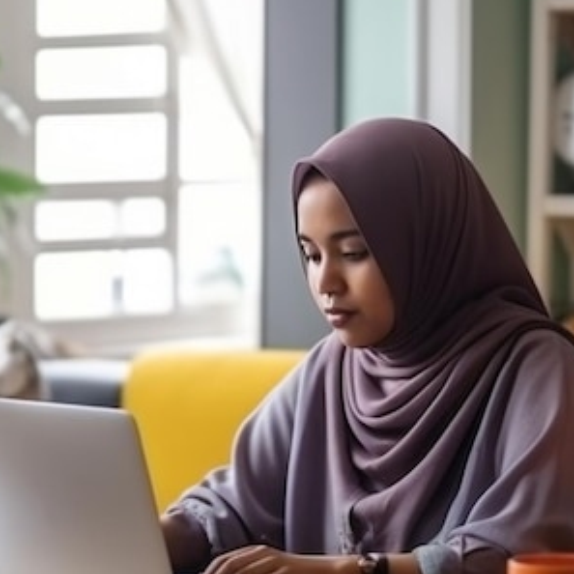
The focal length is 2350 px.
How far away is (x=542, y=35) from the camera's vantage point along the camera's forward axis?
4.70 meters

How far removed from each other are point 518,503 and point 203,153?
186 inches

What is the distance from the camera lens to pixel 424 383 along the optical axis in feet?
8.38

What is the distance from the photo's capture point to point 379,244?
2.56 meters

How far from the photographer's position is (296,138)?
475cm

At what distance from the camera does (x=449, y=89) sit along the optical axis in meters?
4.56

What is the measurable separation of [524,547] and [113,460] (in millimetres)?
445

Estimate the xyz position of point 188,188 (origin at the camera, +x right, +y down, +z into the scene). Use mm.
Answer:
(-293, -293, 6975)

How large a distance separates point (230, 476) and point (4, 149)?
4050mm

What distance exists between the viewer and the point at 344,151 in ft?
8.51

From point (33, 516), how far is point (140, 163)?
4625mm

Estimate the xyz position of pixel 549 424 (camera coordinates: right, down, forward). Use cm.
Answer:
(27, 14, 241)

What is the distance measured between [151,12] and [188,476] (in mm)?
2540

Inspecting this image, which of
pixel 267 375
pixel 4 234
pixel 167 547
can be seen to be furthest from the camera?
pixel 4 234

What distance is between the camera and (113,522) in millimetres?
2171

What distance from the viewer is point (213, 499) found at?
2.68 m

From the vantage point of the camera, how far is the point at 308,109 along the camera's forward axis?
15.5 feet

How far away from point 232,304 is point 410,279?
15.1ft

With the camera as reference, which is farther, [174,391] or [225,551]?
[174,391]

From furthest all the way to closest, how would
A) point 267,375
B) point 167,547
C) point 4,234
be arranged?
1. point 4,234
2. point 267,375
3. point 167,547

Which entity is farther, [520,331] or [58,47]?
[58,47]

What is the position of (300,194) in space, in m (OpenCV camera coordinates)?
(0.02, -0.10, 2.65)

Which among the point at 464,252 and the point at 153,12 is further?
the point at 153,12
